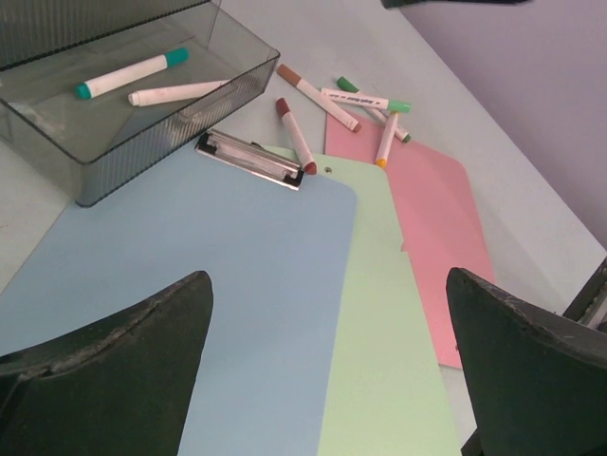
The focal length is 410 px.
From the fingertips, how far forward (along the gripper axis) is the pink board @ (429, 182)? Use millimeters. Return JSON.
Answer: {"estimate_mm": 289}
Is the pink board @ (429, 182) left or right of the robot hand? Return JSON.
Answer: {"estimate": "right"}
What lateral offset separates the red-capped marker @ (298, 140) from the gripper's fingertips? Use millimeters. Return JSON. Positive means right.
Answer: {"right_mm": -31}
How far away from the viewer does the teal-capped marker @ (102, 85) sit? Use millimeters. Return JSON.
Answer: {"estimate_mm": 338}
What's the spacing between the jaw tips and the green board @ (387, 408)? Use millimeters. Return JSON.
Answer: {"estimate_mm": 209}
